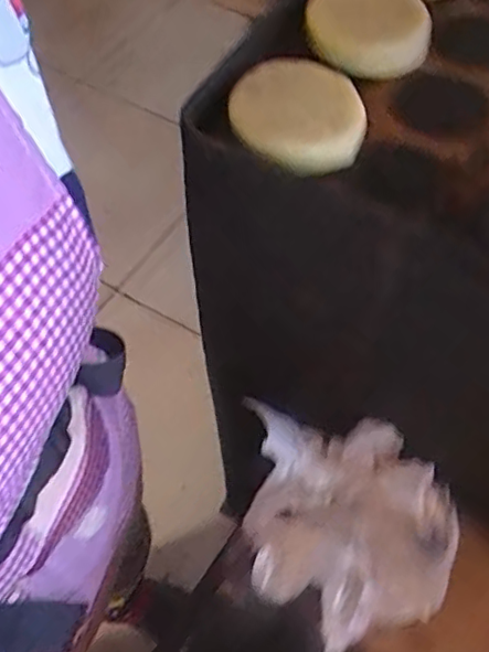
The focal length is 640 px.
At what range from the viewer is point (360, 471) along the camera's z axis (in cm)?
60.5

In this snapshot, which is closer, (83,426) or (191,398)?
(83,426)

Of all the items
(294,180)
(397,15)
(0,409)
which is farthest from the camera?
(397,15)

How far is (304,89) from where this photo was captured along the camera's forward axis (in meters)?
0.459

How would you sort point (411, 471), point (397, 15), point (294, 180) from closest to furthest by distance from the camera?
point (294, 180) → point (397, 15) → point (411, 471)

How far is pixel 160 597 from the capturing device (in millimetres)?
1096

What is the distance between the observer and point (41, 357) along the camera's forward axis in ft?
0.862

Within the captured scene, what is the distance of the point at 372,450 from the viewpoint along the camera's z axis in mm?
604

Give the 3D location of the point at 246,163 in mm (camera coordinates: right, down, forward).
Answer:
(2, -115, 462)

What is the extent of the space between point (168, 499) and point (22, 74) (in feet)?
3.920

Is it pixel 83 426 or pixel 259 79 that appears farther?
pixel 259 79

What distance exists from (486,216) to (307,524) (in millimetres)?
322

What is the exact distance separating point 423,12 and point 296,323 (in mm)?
264

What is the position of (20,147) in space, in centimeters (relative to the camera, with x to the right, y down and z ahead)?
(-8.6, -6.9, 25.1)

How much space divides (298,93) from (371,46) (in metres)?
0.099

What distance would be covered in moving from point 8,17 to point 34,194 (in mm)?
69

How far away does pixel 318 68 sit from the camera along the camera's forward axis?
47.0 centimetres

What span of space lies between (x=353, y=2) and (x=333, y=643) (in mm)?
522

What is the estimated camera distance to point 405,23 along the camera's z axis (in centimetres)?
50.3

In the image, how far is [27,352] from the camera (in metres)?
0.255

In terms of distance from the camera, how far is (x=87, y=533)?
394 mm

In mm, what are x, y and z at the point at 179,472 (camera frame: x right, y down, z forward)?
(-139, 315, 1366)

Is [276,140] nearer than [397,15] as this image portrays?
Yes
